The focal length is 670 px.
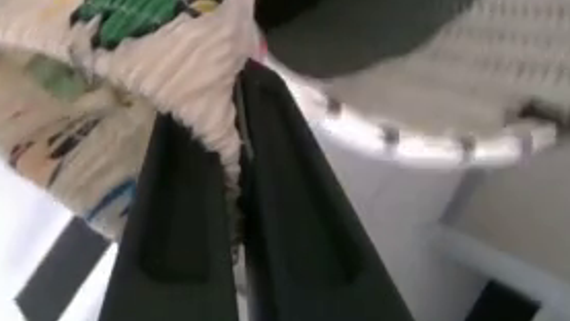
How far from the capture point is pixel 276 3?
24.82 inches

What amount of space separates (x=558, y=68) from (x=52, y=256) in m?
0.520

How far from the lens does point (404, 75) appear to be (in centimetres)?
43.8

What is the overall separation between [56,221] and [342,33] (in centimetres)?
37.0

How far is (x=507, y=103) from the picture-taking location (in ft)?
1.230

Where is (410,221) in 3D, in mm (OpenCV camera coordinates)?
(185, 89, 1077)

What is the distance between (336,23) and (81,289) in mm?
350

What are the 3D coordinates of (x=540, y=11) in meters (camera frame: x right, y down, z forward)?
(0.163, -0.098, 0.458)

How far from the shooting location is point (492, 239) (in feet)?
3.507

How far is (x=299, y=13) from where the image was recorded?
0.602m

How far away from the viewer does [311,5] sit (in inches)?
23.66

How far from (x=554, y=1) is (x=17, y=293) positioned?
57.3 cm

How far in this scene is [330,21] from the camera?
56.5 cm

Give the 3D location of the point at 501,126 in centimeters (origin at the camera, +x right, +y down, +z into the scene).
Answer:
(10.5, -1.8, 35.3)

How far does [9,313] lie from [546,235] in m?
0.739

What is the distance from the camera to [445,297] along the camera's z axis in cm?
120.5

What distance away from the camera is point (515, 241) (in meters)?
1.048
